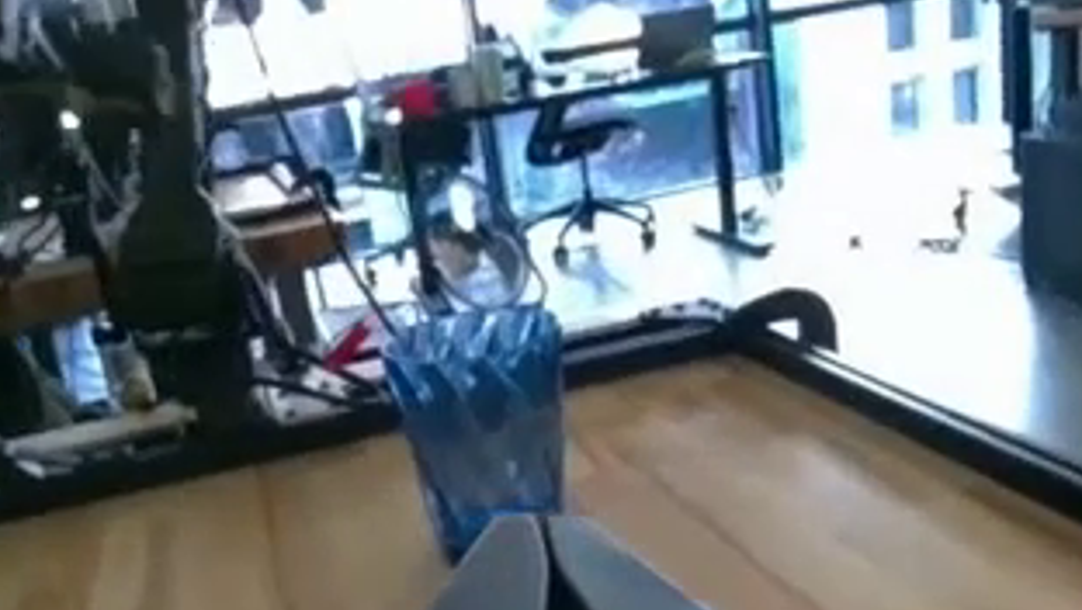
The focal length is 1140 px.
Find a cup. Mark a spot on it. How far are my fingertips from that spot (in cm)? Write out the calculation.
Where the fingertips would meet: pixel (566, 577), depth: about 10.9 cm
Cup: pixel (473, 362), depth: about 53.1 cm
Ahead = object depth - fingertip depth = 53.1 - 10.9 = 42.2 cm
Right of the fingertips: about -0.3 cm
Down from the fingertips: about -2.9 cm
Total distance = sqrt(ahead^2 + right^2 + down^2) = sqrt(42.2^2 + (-0.3)^2 + (-2.9)^2) = 42.3 cm
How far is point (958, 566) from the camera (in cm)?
48.8
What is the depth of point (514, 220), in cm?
466.9
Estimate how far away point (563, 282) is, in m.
4.415
